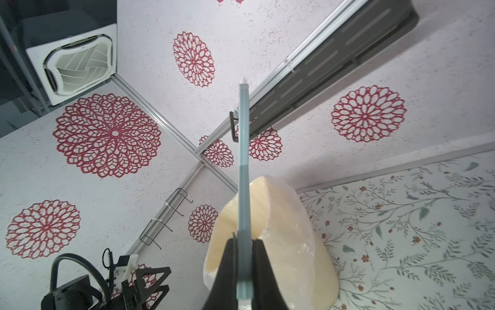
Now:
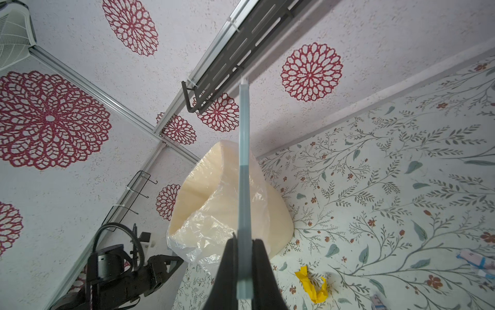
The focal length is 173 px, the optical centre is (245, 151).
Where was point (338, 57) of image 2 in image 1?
[401, 101]
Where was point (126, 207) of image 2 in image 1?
[162, 222]
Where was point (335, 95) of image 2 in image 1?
[394, 140]
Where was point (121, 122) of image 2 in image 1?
[168, 140]
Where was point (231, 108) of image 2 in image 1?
[273, 139]
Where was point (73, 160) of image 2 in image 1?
[126, 171]
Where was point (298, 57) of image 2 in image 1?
[354, 98]
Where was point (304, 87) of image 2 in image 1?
[356, 128]
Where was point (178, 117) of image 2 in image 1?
[219, 141]
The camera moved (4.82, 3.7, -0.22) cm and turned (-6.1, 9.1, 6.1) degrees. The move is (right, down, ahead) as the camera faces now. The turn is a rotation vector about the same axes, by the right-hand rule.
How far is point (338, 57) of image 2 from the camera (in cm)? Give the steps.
Match in image 1: (401, 101)
Lens distortion: small, but non-square pixels can throw off triangulation
Depth by eye ≈ 46.5 cm
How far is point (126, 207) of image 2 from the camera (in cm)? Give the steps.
Match in image 1: (162, 222)
Lens distortion: small
Without the rotation = (162, 222) rotated by (6.1, -9.1, -6.1) degrees = (137, 217)
Parallax in x = 137 - 126 = 11 px
Pixels from centre = 137 - 245 = -108 px
Depth = (focal length · move right - pixels from centre · move ahead) / parallax = (173 · 4.82 - (-108) · (-0.22)) / 11 = (833.86 - 23.76) / 11 = 810.1 / 11 = 73.6 cm
